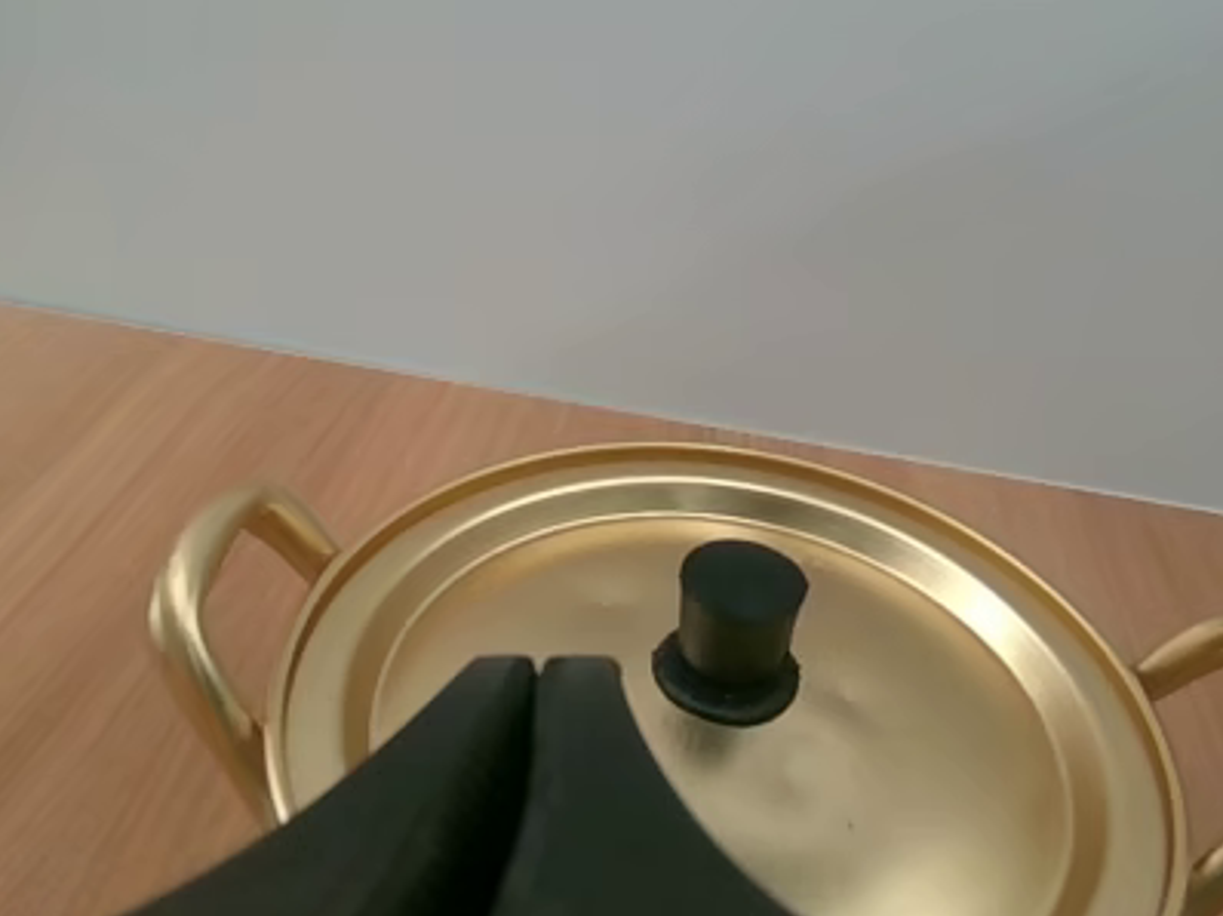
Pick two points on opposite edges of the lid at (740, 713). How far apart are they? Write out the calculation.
Physical span ≈ 16.7 cm
Endpoints: (346, 557), (1180, 888)
Span in the image = √((1180 - 346)² + (888 - 557)²) = 897 px
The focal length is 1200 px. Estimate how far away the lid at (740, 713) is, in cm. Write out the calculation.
Distance from the camera = focal length · physical span / span in the image = 1200 · 16.7 / 897 = 22.3 cm
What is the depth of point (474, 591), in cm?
25.2
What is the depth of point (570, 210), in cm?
41.1
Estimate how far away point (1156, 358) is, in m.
0.413
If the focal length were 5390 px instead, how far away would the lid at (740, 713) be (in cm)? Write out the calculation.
Distance from the camera = focal length · physical span / span in the image = 5390 · 16.7 / 897 = 100.3 cm
